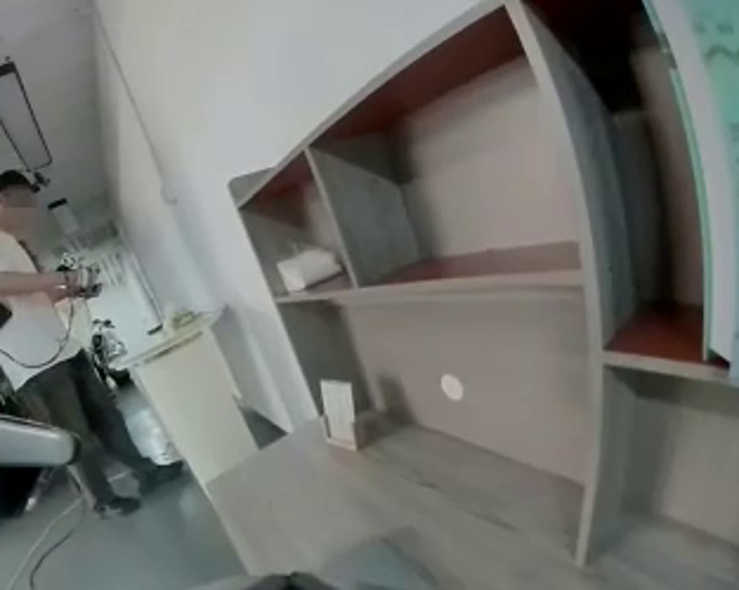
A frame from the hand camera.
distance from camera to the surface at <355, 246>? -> The surface at <355, 246> appears at a camera distance of 516 mm.
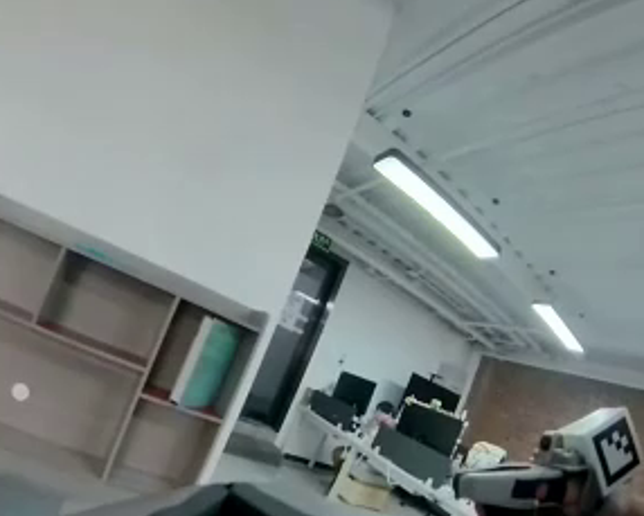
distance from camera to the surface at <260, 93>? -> The surface at <260, 93> appears at a camera distance of 1114 mm.
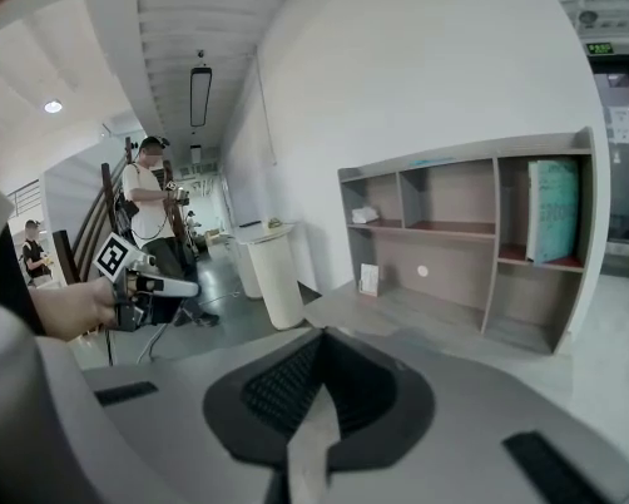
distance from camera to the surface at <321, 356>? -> The surface at <321, 356> appears at a camera distance of 101 mm.
